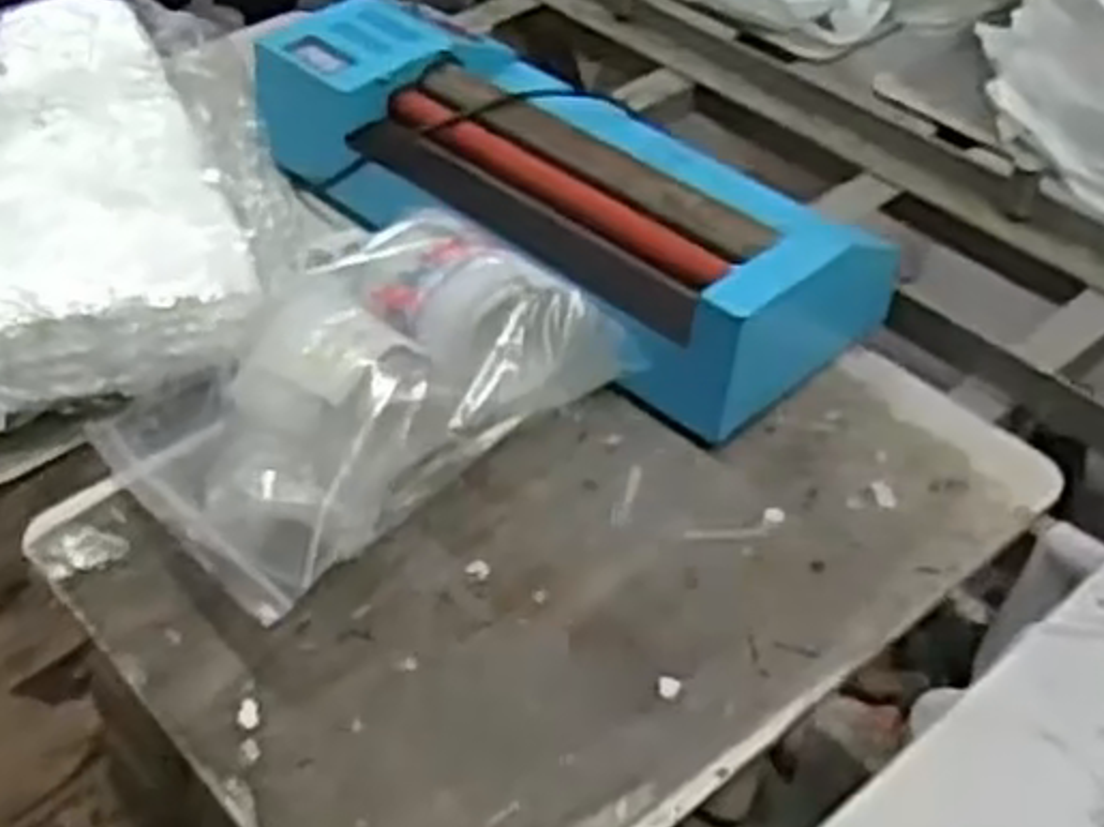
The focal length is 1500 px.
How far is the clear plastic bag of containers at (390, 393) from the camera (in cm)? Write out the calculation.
Endpoints: (171, 534), (543, 266)
Real size ≈ 30.7 cm
Apparent size = √((543 − 171)² + (534 − 266)²) = 458 px
Depth = focal length × real size / apparent size = 1500 × 30.7 / 458 = 100.5 cm
